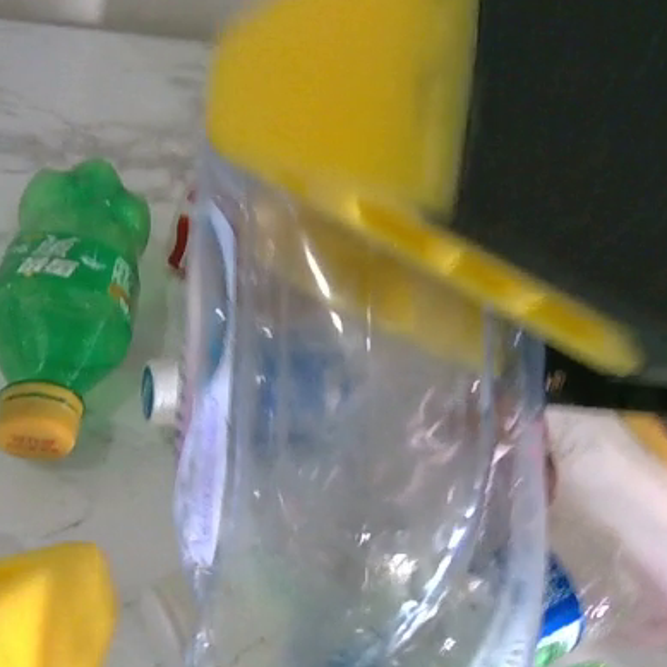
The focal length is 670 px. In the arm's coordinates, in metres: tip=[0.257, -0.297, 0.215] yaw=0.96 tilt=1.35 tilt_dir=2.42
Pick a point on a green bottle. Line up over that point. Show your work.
Green bottle: at (66, 285)
Where the gripper would land: (429, 581)
Gap right in the picture ~ -0.106 m
Gap up in the picture ~ 0.185 m
Picture right, in the arm's axes = (cos(yaw), sin(yaw)) = (cos(0.96), sin(0.96)) = (0.574, 0.819)
Picture up, in the arm's axes = (-sin(yaw), cos(yaw)) = (-0.819, 0.574)
Move = gap right * picture right + gap up * picture up = -0.106 * (0.574, 0.819) + 0.185 * (-0.819, 0.574) = (-0.212, 0.019) m
Goal = tip + move = (0.257, -0.297) + (-0.212, 0.019) = (0.045, -0.278) m
Length of the move = sqrt((-0.212)**2 + 0.019**2) = 0.213 m
Lined up before moving (within 0.02 m)? 0.213 >= 0.02, so no
